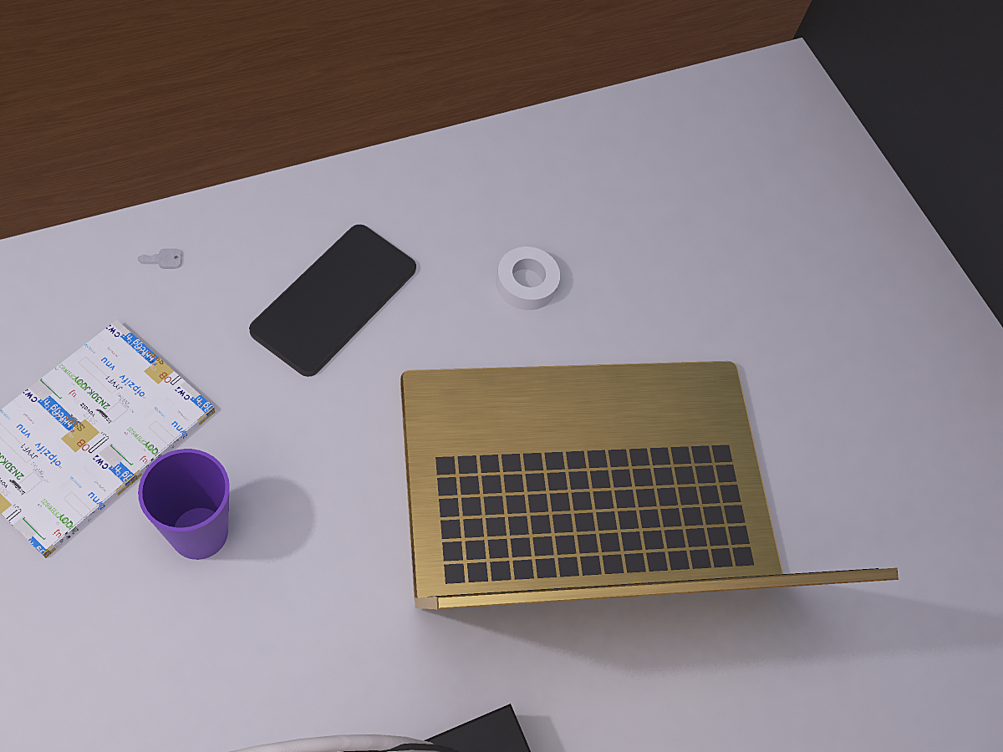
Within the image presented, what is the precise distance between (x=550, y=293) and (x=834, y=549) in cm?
34.1

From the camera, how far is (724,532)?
0.93m

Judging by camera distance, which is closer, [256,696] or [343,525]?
[256,696]

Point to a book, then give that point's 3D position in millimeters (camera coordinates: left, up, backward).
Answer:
[89, 434], at (341, -49, -903)

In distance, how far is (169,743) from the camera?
0.81m

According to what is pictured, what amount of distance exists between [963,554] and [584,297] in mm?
412

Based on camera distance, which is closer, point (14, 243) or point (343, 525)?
point (343, 525)

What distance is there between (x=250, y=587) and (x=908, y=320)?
0.68 metres

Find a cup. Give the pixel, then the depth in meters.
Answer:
(187, 501), 0.879 meters

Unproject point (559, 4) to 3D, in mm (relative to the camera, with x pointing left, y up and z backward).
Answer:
(-115, 734, -2152)

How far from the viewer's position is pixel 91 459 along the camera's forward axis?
894 millimetres

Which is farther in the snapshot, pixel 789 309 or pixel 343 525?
pixel 789 309

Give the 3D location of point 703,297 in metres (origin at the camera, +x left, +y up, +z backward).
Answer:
(-0.196, 0.077, -1.058)

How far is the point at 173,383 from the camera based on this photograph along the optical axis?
934 millimetres

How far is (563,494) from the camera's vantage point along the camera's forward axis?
0.93 metres

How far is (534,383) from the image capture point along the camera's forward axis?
97.8 centimetres

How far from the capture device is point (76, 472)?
34.93 inches

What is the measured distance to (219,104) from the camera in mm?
1932

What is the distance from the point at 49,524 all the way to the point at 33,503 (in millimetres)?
23
